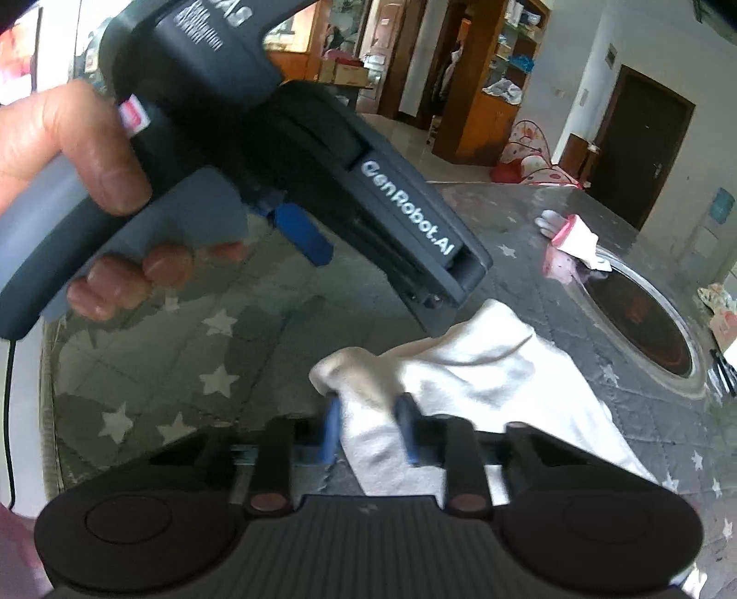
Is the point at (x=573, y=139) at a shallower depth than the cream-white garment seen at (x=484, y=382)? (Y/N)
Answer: N
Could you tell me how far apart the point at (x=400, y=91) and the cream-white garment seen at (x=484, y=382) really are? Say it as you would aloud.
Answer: one hundred ninety-five inches
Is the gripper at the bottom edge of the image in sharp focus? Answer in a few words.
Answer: No, it looks blurry.
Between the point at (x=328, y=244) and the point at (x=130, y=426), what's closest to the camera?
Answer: the point at (x=130, y=426)
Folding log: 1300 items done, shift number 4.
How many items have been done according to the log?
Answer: The log says 1300 items have been done.
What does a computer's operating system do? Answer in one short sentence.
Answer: It manages the hardware and lets other programs run.
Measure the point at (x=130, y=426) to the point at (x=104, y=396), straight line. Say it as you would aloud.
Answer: one inch
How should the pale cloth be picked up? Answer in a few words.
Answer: Pinch a raised fold and lift.
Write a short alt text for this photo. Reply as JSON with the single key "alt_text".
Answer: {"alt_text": "A hand-held gripper over a pale cloth on a grey table covering with a star pattern, with a room behind."}
